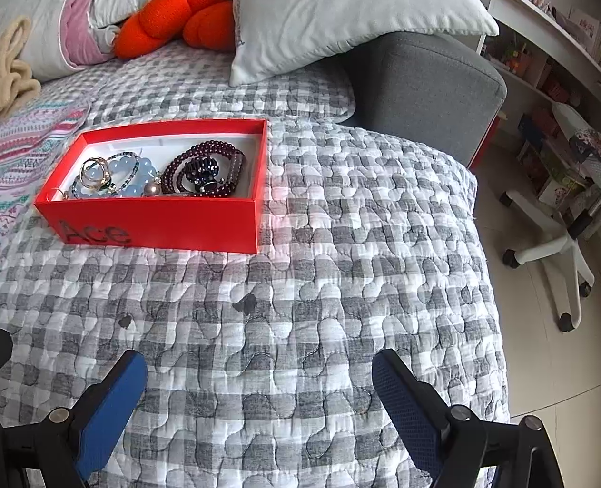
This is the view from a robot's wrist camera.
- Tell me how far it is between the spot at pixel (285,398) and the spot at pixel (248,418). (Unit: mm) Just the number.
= 25
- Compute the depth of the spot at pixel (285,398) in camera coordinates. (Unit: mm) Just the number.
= 155
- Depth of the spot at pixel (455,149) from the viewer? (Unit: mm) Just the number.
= 378
